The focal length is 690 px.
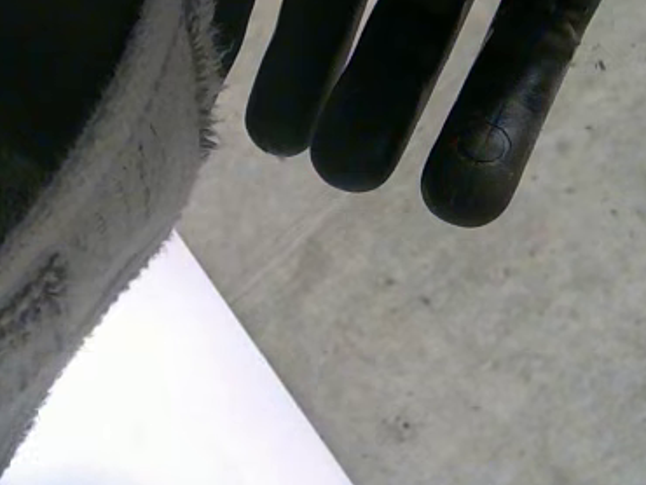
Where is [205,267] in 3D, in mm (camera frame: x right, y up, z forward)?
(-131, -28, 756)

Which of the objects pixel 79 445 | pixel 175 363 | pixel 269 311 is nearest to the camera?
pixel 79 445

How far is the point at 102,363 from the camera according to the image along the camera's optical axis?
49.3cm

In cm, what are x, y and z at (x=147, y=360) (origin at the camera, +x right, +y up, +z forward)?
(-14.0, -9.3, 54.1)

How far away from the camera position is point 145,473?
459 millimetres

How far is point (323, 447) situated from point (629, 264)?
0.323m

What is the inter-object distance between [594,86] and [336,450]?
0.415 m

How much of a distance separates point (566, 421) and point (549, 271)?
0.129 m

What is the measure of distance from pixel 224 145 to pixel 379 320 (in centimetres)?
25.8

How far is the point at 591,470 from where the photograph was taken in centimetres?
60.9

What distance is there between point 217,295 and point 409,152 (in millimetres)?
251

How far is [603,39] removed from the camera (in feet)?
2.062

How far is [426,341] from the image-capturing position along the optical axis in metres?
0.666

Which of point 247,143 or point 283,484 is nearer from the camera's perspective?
point 283,484

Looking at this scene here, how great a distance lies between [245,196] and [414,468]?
32.2 cm

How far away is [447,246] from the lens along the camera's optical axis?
664 mm

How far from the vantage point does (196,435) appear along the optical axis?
0.524 metres

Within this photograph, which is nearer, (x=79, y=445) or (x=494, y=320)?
(x=79, y=445)

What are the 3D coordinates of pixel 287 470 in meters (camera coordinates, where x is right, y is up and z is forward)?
(-0.032, -0.196, 0.604)

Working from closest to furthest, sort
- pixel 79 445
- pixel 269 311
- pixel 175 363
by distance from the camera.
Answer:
1. pixel 79 445
2. pixel 175 363
3. pixel 269 311

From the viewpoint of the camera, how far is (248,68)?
2.480 ft

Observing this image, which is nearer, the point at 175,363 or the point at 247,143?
the point at 175,363

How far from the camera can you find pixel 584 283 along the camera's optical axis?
24.43 inches
